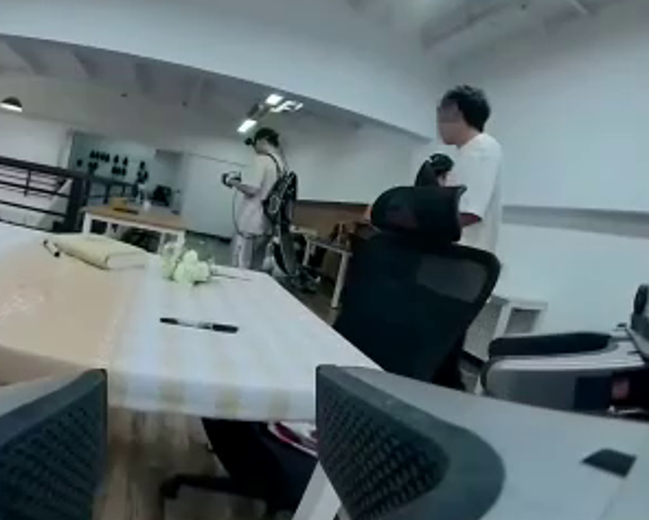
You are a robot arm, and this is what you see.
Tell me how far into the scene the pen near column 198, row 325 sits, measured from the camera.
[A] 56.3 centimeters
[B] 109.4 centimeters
A
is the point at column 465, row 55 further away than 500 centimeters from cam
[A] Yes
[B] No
B
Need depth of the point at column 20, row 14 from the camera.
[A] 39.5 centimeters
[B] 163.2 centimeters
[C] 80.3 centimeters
B
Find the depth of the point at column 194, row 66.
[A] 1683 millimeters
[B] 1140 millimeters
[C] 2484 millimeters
C
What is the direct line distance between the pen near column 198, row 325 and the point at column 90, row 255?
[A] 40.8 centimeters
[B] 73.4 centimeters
A
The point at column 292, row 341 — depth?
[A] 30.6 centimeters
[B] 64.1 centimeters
B
